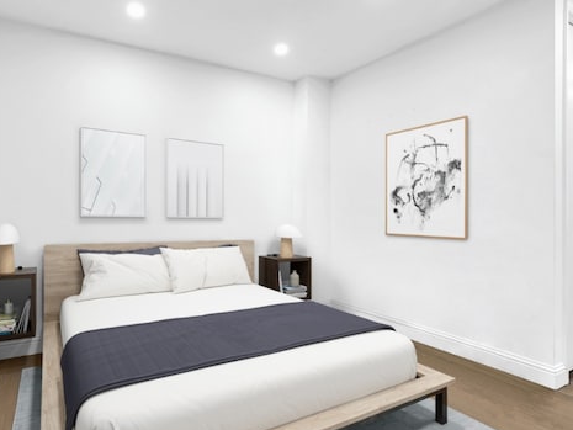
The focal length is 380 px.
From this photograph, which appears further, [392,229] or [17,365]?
[392,229]

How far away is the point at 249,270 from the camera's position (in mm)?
4107

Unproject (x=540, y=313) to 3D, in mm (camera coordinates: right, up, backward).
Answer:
(1747, -680, -2787)

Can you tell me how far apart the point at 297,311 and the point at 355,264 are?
5.83 ft

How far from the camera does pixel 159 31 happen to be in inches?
126

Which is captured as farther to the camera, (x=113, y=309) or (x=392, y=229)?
(x=392, y=229)

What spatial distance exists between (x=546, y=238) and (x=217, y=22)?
2970mm

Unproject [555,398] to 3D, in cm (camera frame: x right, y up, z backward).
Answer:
(169, -116, -258)

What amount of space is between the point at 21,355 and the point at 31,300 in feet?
1.91

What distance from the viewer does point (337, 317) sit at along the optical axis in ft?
8.31

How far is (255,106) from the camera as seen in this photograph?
4256mm

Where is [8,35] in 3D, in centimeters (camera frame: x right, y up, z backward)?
(-229, 148, -288)

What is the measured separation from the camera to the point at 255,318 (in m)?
2.40

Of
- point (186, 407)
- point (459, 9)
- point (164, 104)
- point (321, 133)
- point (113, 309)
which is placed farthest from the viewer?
point (321, 133)

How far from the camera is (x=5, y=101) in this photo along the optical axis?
2885 mm

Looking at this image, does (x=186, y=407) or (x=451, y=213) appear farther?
(x=451, y=213)

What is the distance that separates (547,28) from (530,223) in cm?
134

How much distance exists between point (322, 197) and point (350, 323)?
7.38 ft

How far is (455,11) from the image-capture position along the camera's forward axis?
305cm

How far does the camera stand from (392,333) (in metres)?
2.32

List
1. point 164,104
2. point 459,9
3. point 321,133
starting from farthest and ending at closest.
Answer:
point 321,133
point 164,104
point 459,9

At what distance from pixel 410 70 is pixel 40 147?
11.2 ft

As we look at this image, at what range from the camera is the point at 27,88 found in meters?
2.98
